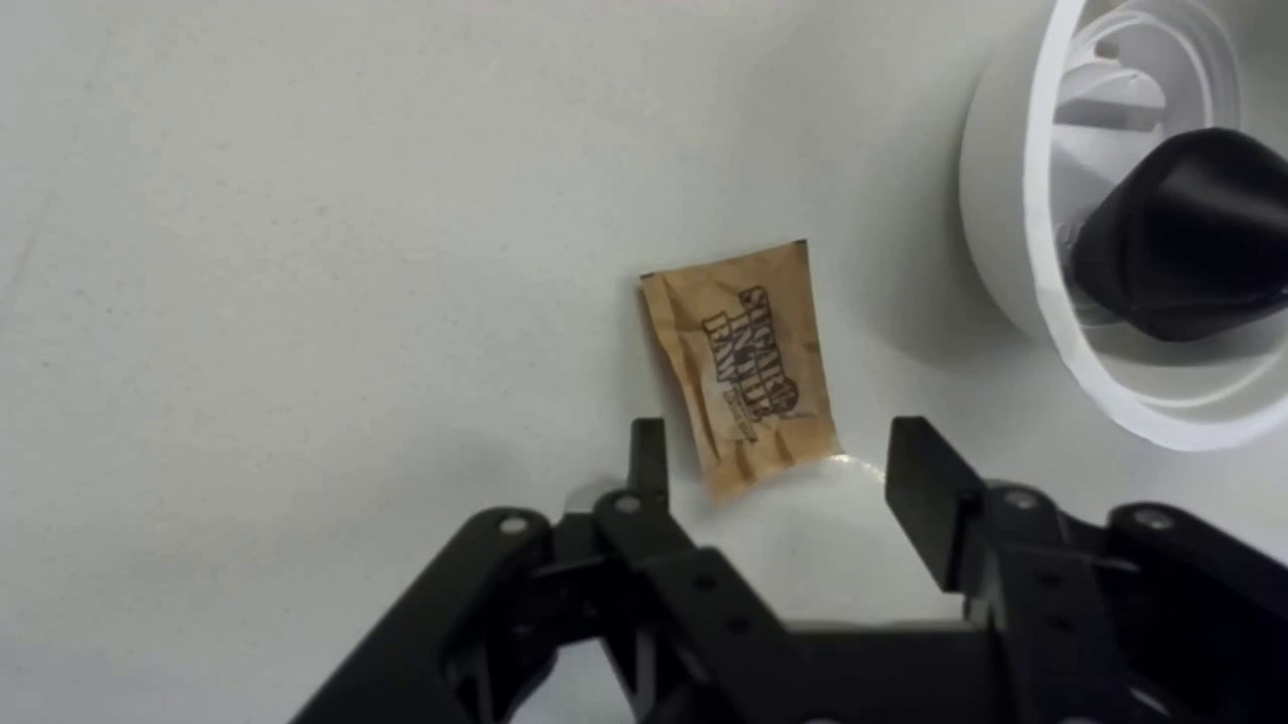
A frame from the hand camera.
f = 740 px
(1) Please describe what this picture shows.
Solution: A robotic gripper is positioned near a brown packet on a pale surface, with a white container holding a black object to the right.
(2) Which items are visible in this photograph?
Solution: Sugar packet, white container, black object, gripper
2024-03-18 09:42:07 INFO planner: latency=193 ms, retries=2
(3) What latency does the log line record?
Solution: The recorded latency is 193 ms.
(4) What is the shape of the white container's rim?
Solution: Rounded
